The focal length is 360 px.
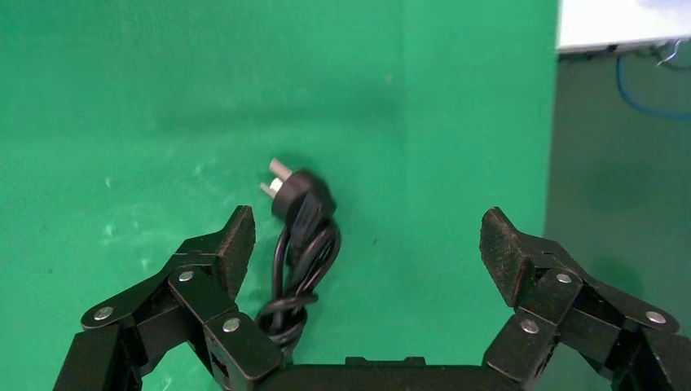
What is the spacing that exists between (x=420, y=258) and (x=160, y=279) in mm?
191

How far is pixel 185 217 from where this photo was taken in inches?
8.98

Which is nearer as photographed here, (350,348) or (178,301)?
(178,301)

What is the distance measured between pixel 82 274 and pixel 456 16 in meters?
0.290

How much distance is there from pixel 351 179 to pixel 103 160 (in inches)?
6.02

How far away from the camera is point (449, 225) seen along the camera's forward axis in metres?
0.258

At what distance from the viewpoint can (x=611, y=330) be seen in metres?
0.096

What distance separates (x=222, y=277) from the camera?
4.74 inches

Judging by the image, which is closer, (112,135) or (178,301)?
(178,301)

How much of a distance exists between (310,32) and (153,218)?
0.500ft

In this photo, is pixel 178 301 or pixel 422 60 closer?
pixel 178 301

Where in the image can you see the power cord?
(297, 252)

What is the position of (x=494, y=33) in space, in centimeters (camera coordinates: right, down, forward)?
(9.6, -10.8, 22.8)

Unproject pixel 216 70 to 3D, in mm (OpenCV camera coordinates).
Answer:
(-78, -77, 211)

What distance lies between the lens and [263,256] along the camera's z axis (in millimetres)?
241

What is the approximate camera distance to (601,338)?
0.323 ft

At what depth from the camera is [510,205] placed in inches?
10.25

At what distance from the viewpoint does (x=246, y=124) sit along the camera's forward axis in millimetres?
221
